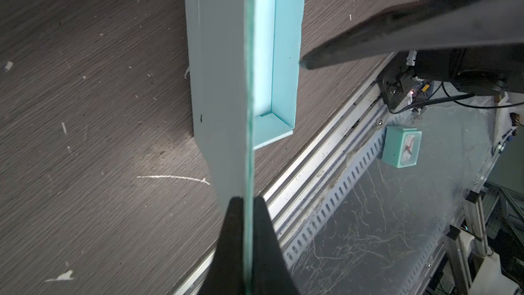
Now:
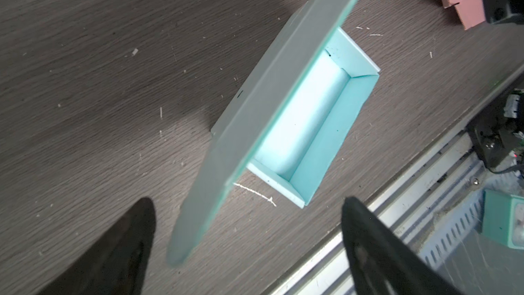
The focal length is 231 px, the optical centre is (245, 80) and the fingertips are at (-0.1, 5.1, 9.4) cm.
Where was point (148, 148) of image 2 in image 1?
[57, 167]
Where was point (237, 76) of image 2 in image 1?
[152, 71]
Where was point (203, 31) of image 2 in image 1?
[98, 26]
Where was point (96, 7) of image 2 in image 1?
out of view
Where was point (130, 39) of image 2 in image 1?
out of view
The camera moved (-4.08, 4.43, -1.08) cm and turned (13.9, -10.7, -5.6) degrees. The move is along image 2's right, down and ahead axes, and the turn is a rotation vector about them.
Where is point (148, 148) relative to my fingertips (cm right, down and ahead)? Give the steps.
Match in image 1: (57, 167)
Lens distortion: small
Without the rotation = (57, 167) rotated by (-13.9, 10.7, 5.6) degrees = (94, 204)
Shift in y = 204 - 148 = 56 px
Pixels from centre = 204 - 80 = 124 px
Depth = (focal length · move down - pixels from centre · move ahead) / shift = (231 · 4.43 - 124 · (-1.08)) / 56 = (1023.33 - (-133.92)) / 56 = 1157.25 / 56 = 20.7 cm
Right of the camera ≈ -8.7 cm
Down from the camera ≈ 5.7 cm
Offset = (right, down, depth) - fingertips = (-8.7, 5.7, 20.7) - (-0.1, 5.1, 9.4) = (-8.6, 0.6, 11.3) cm
Between the fingers? no
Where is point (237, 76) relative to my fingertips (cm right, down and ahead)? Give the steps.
Match in image 1: (152, 71)
Lens distortion: small
Without the rotation = (152, 71) rotated by (-13.9, 10.7, 5.6) degrees = (197, 120)
Shift in y = 120 - 76 = 44 px
Pixels from centre = 120 - 80 = 40 px
Depth = (focal length · move down - pixels from centre · move ahead) / shift = (231 · 4.43 - 40 · (-1.08)) / 44 = (1023.33 - (-43.2)) / 44 = 1066.53 / 44 = 24.2 cm
Right of the camera = (x - centre x) · depth / focal length = (237 - 245) · 24.2 / 231 = -0.8 cm
Down from the camera = (y - centre y) · depth / focal length = (76 - 80) · 24.2 / 231 = -0.4 cm
Offset = (right, down, depth) - fingertips = (-0.8, -0.4, 24.2) - (-0.1, 5.1, 9.4) = (-0.7, -5.5, 14.8) cm
Between the fingers? no
